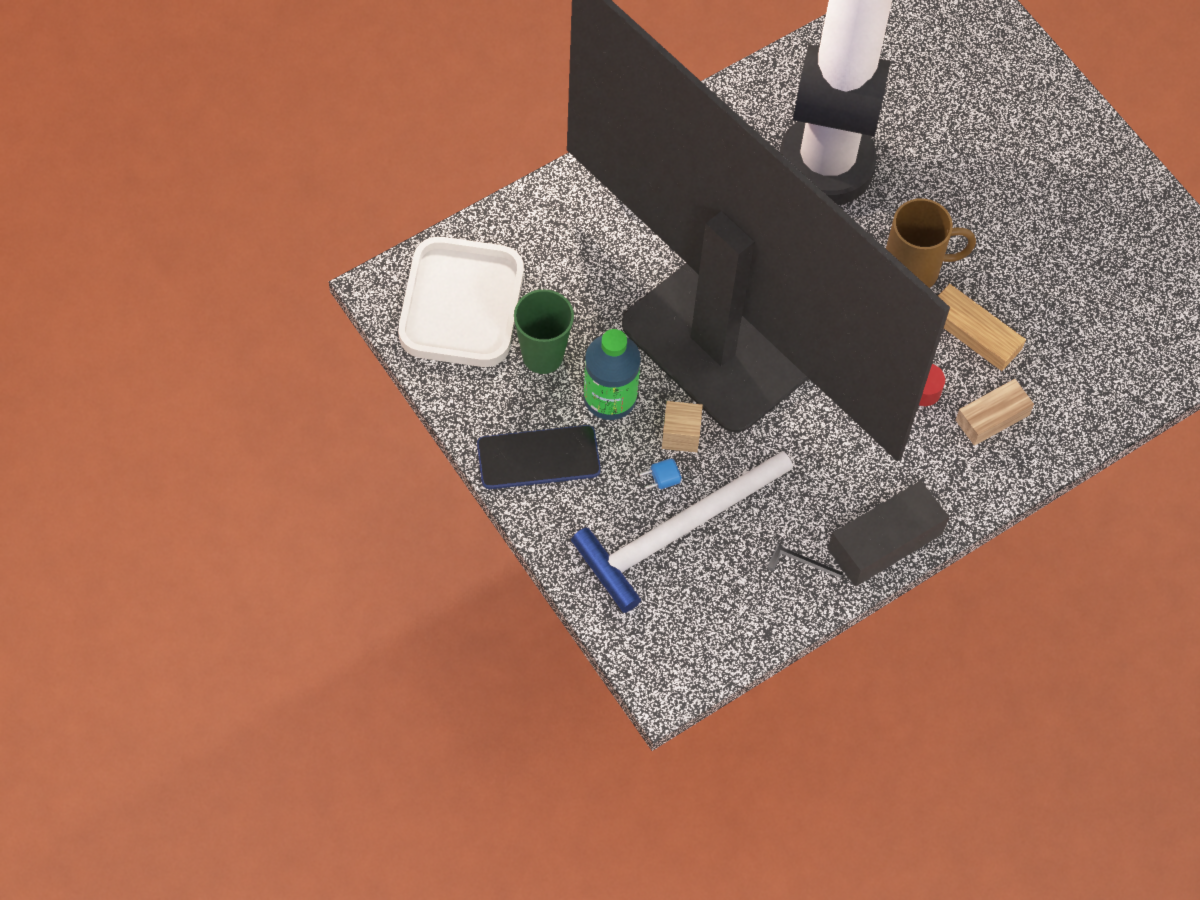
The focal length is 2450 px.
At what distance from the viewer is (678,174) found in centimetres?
285.1

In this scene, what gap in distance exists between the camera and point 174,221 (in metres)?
4.043

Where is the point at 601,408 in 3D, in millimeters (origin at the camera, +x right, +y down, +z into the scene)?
(2, -51, 2987)

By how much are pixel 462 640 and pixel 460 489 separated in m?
0.254

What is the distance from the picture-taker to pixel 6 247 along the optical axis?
13.158 ft

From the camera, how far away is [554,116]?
4.158m

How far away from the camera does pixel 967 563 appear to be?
381.3cm

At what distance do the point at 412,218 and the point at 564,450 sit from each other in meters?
1.176

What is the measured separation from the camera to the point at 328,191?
4.078m

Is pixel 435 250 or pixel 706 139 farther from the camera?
pixel 435 250

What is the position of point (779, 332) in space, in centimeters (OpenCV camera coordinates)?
(21.3, -13.9, 290.8)

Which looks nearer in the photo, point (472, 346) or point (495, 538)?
point (472, 346)

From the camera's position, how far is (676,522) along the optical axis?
2924 millimetres

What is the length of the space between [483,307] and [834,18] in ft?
1.847

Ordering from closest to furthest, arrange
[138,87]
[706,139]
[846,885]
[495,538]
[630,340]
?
[706,139] → [630,340] → [846,885] → [495,538] → [138,87]

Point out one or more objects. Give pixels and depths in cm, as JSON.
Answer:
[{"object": "monitor", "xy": [745, 247], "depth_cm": 280.0}, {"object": "tray", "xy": [461, 301], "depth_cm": 307.5}]

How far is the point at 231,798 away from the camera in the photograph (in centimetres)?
360.7

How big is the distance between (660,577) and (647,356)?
29.9 centimetres
